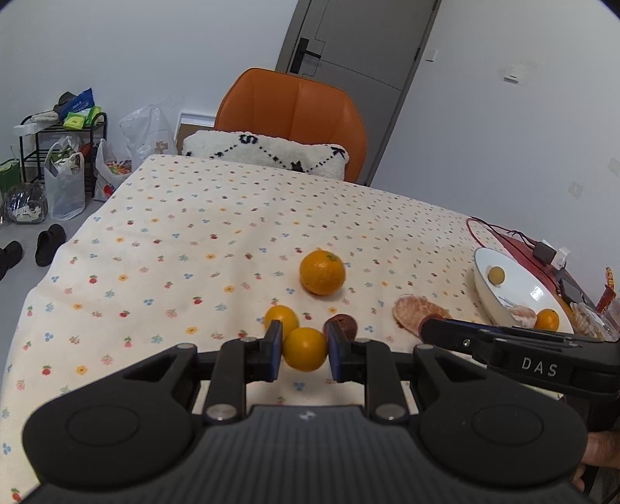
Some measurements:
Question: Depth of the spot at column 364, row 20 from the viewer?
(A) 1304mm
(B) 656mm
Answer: A

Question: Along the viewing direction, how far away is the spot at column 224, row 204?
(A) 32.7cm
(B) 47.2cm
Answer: A

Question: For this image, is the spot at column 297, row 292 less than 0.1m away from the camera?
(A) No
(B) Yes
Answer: A

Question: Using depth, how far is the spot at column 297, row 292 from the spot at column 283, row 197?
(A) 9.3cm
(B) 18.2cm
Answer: B

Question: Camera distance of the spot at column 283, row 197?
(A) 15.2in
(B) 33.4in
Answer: A

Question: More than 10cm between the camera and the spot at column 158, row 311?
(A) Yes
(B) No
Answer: A

